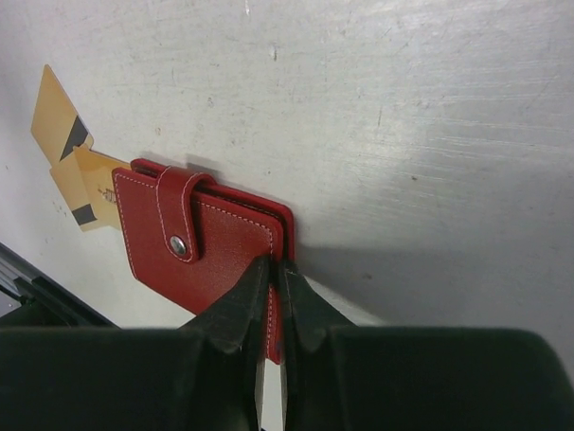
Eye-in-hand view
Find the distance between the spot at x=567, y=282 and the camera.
92 millimetres

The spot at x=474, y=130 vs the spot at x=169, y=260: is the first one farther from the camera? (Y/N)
N

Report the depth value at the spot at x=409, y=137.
102 millimetres

